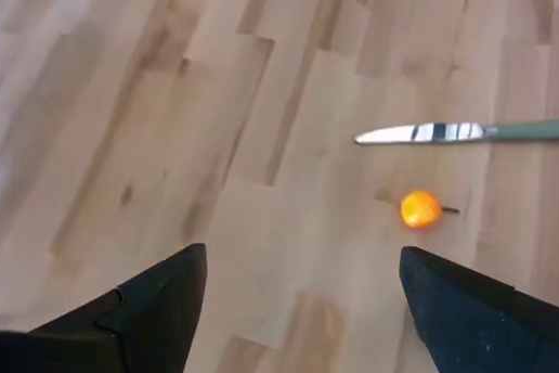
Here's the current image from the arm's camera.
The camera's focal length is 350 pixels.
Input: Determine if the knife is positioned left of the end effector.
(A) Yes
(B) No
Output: B
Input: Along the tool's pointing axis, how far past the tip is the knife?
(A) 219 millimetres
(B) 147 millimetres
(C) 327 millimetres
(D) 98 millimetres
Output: A
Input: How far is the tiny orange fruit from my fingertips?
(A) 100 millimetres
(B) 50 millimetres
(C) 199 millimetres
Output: C
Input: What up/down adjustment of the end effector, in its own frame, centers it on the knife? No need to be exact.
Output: Up by 4 millimetres.
